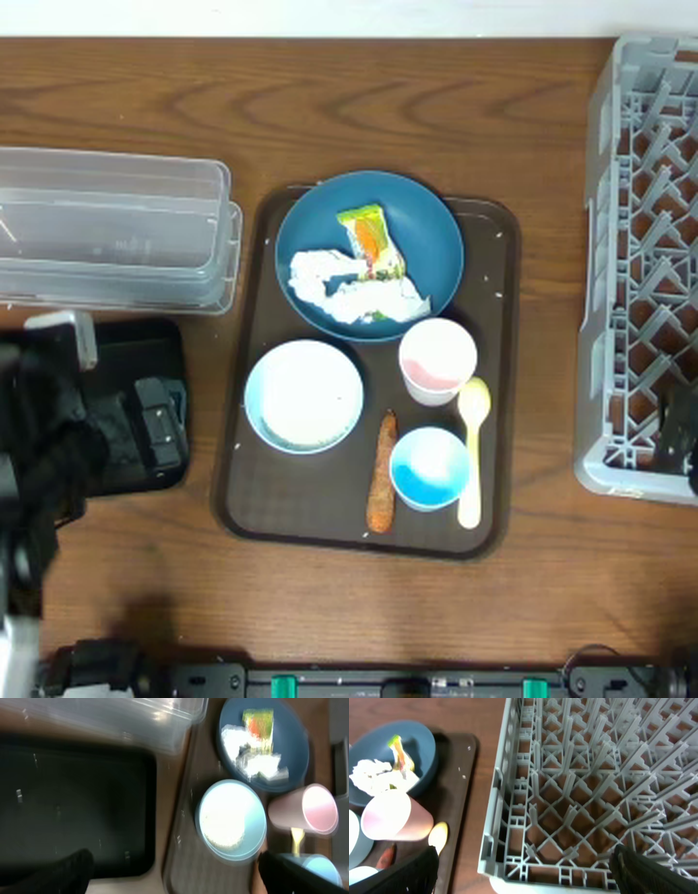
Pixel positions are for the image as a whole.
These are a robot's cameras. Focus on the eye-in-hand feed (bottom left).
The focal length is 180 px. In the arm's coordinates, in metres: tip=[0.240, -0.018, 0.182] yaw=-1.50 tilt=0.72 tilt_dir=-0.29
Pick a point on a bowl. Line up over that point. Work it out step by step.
Bowl: pixel (231, 821)
Going straight down, the gripper lands at: (137, 842)
Gap right in the image ≈ 0.160 m
Gap up in the image ≈ 0.037 m
Image right, in the arm's axes = (cos(yaw), sin(yaw)) = (cos(-1.50), sin(-1.50)) = (0.071, -0.997)
Image up, in the arm's axes = (-sin(yaw), cos(yaw)) = (0.997, 0.071)
Move = gap right × image right + gap up × image up = 0.160 × (0.071, -0.997) + 0.037 × (0.997, 0.071) = (0.048, -0.157) m
Goal = tip + move = (0.240, -0.018) + (0.048, -0.157) = (0.288, -0.175) m
Distance to move = √(0.048² + (-0.157)²) = 0.164 m
Lined up before the move (within 0.02 m)? 0.164 ≥ 0.02, so no
